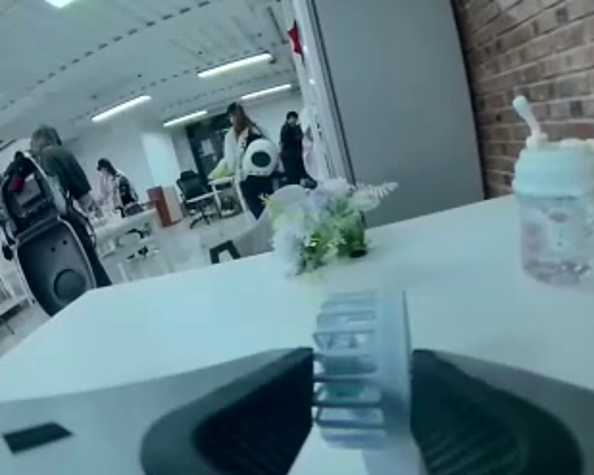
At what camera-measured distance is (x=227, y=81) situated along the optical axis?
160.12 inches

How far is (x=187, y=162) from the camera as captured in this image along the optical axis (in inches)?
180.11

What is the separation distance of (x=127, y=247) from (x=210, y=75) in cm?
304.4

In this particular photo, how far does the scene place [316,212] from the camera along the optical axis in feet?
1.380

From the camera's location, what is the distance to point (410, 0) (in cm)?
75.5

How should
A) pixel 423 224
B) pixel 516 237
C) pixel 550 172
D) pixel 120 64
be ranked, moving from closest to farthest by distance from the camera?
pixel 550 172
pixel 516 237
pixel 423 224
pixel 120 64

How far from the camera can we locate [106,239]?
76.14 inches

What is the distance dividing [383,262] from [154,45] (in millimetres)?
4514

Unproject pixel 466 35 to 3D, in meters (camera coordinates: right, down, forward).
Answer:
(0.610, -0.767, 0.813)

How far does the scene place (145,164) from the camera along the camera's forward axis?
461.7 centimetres

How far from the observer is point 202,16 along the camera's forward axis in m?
2.999

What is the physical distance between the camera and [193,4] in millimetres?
2831

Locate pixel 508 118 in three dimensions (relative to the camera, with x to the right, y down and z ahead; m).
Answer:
(0.689, -0.393, 0.743)

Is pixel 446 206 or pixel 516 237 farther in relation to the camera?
pixel 446 206

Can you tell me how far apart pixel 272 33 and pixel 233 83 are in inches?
36.82

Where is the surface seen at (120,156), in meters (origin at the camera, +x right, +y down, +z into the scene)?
(-3.004, -1.264, 4.578)

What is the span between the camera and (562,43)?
416 millimetres

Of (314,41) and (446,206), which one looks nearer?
(314,41)

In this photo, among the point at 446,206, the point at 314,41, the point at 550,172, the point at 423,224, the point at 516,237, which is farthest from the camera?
the point at 446,206

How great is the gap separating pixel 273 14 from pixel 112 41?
7.171ft

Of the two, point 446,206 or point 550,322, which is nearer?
point 550,322

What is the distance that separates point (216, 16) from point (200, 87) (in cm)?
126.1

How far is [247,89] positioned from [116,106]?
224.9 centimetres
